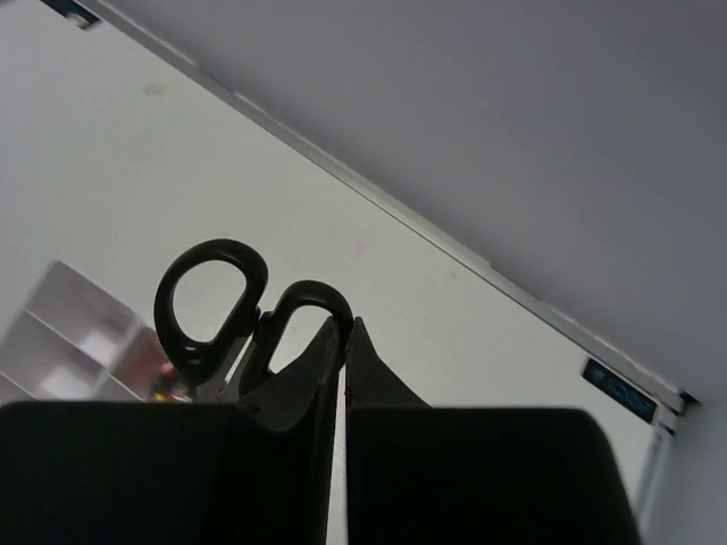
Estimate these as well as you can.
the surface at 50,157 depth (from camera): 22 in.
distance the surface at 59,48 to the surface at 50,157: 8 in.
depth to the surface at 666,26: 13 in.
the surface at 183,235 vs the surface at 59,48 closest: The surface at 183,235.
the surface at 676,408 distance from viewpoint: 23 in.
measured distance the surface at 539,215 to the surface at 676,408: 13 in.
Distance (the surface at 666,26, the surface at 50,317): 21 in.
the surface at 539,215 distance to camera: 21 in.
